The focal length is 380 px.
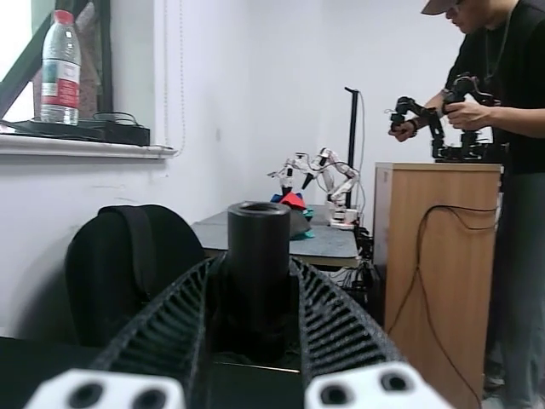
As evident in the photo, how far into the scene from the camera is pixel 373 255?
150.6cm

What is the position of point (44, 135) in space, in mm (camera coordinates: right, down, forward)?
(-453, -132, 739)

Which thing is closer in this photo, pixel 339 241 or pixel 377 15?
pixel 339 241

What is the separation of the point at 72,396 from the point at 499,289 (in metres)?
1.434

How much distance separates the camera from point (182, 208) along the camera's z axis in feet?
4.182

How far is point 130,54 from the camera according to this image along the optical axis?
1.110 meters

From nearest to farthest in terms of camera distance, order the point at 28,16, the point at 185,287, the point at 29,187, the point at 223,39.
the point at 185,287 < the point at 29,187 < the point at 28,16 < the point at 223,39

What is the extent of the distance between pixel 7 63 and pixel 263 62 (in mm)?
1289

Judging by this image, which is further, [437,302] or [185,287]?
[437,302]

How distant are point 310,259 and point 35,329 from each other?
608 mm

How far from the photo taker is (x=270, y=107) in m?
2.063

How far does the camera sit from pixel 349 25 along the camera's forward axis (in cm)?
201.7

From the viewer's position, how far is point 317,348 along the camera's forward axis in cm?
9.2

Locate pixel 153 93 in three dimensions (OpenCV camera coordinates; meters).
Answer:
(-0.369, -0.322, 1.113)

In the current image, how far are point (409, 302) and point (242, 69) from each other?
1.354 m

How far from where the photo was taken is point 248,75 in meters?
2.038

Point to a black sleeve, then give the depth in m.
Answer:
(258,230), 0.120 m

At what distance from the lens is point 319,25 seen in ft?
6.646

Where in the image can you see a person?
(502, 128)
